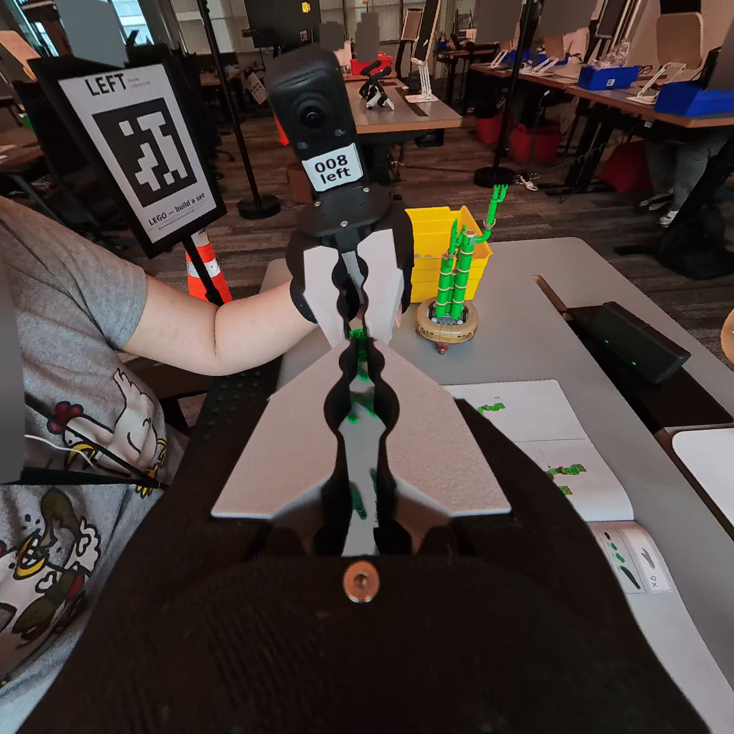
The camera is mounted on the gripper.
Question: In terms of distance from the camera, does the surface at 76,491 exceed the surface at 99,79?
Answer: No.

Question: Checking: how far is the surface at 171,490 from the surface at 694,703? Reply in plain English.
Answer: About 415 millimetres, straight-line.

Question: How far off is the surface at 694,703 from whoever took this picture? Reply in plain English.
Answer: I'd say 239 millimetres.

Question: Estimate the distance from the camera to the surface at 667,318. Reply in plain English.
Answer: Roughly 536 millimetres from the viewpoint.

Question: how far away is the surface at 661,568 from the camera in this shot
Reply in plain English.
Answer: The depth is 292 millimetres.

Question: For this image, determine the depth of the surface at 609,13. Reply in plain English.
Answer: Its depth is about 2704 millimetres.

